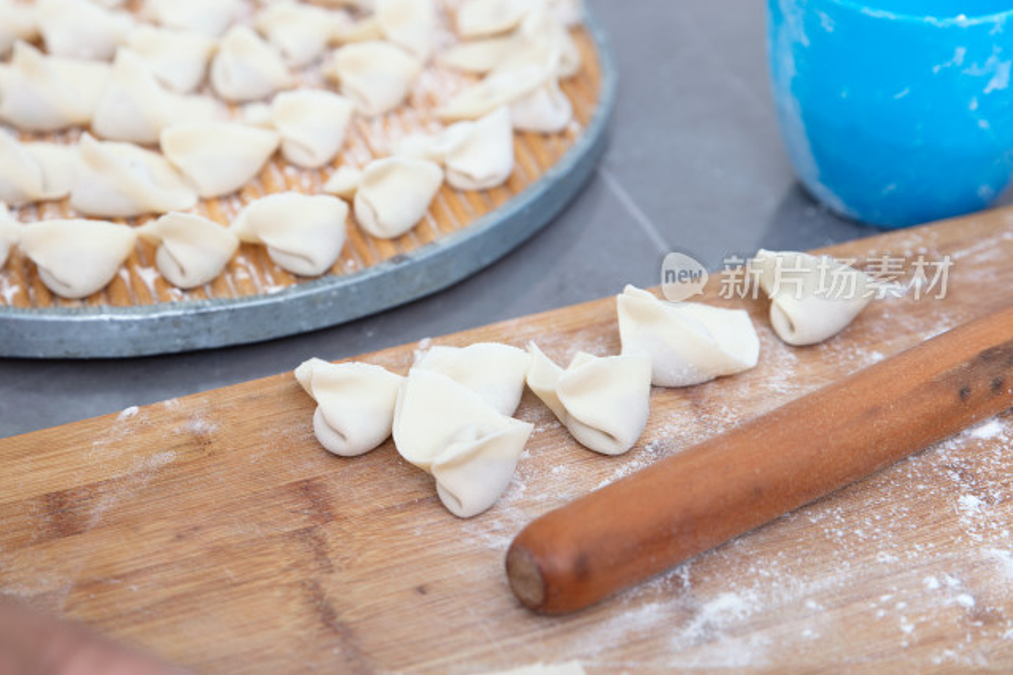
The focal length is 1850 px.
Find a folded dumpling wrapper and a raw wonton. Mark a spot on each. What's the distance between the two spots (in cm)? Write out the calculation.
Folded dumpling wrapper: pixel (458, 440), depth ≈ 53.4 cm
Raw wonton: pixel (685, 337), depth ≈ 56.3 cm
Gap in the image plane ≈ 7.6 cm
Depth gap = 56.3 − 53.4 = 2.9 cm
Distance = √(gap in the image plane² + depth gap²) = √(7.6² + 2.9²) = 8.1 cm
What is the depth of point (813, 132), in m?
0.655
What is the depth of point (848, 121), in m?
0.638
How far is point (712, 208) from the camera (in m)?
0.702
